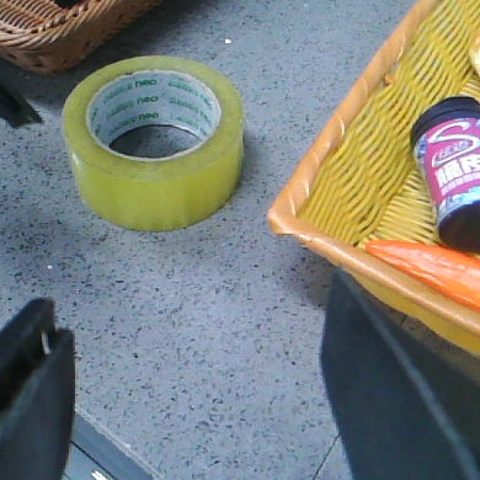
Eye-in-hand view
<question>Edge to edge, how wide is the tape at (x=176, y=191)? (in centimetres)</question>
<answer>10.2 centimetres.</answer>
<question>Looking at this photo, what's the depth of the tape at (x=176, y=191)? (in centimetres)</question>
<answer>34.4 centimetres.</answer>
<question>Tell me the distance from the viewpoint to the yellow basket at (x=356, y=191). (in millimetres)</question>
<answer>340 millimetres.</answer>
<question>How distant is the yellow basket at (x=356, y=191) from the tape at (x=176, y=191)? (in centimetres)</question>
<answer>10.1 centimetres.</answer>
